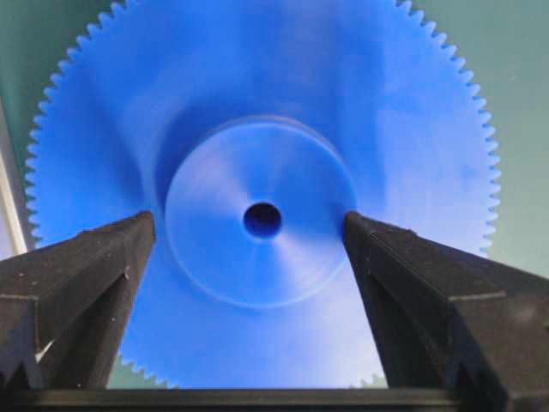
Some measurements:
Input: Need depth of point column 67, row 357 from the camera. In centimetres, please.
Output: 12.8 centimetres
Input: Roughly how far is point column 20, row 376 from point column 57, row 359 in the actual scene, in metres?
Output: 0.036 metres
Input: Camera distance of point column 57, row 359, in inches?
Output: 5.0 inches
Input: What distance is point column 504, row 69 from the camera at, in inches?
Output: 6.9 inches
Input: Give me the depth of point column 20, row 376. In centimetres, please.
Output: 9.1 centimetres
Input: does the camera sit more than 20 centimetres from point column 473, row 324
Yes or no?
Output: No
